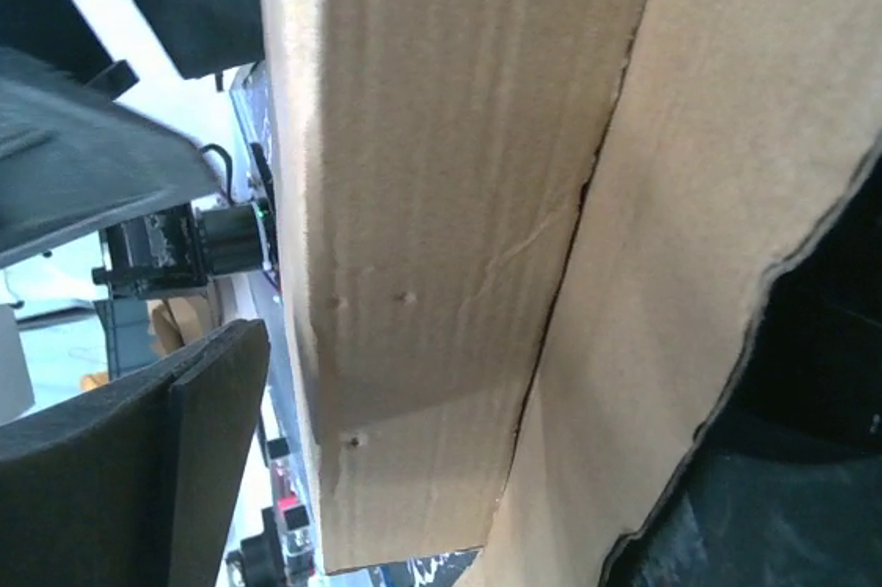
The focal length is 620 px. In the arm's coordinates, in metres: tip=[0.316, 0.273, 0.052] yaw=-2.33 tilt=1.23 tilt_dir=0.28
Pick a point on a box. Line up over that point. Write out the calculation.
Box: at (477, 32)
Where the gripper would land: (408, 326)
Error right in the image ≈ 0.062 m
Error up in the image ≈ 0.068 m
Image right, in the arm's axes = (cos(yaw), sin(yaw)) = (cos(-2.33), sin(-2.33)) = (-0.688, -0.725)
Image up, in the arm's axes = (-sin(yaw), cos(yaw)) = (0.725, -0.688)
Move = error right × image right + error up × image up = 0.062 × (-0.688, -0.725) + 0.068 × (0.725, -0.688) = (0.007, -0.092) m
Goal = tip + move = (0.316, 0.273) + (0.007, -0.092) = (0.323, 0.181) m
Length of the move = √(0.007² + (-0.092)²) = 0.092 m
Lined up to begin with (within 0.02 m)? 0.092 ≥ 0.02, so no
